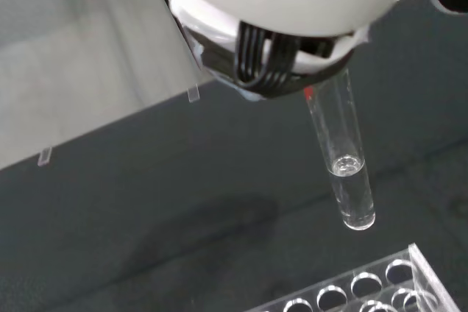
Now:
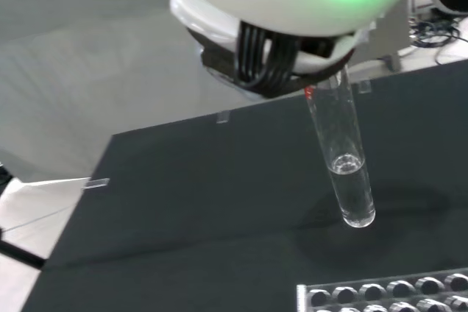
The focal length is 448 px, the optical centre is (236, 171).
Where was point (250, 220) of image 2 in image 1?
[64, 282]
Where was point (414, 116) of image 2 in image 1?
[244, 118]
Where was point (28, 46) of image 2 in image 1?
out of view
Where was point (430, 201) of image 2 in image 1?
[259, 214]
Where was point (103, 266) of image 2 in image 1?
out of view
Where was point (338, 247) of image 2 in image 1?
[161, 295]
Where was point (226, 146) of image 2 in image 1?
[45, 192]
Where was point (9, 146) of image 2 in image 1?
out of view
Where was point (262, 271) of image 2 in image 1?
out of view
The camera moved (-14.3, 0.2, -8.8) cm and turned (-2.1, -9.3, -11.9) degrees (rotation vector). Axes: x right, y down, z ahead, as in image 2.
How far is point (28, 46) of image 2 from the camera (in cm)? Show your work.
Same point in image 1: out of view, so can't triangulate
Estimated depth ≈ 150.0 cm
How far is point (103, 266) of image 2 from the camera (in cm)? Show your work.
Same point in image 1: out of view, so can't triangulate
Estimated depth ≈ 62.6 cm
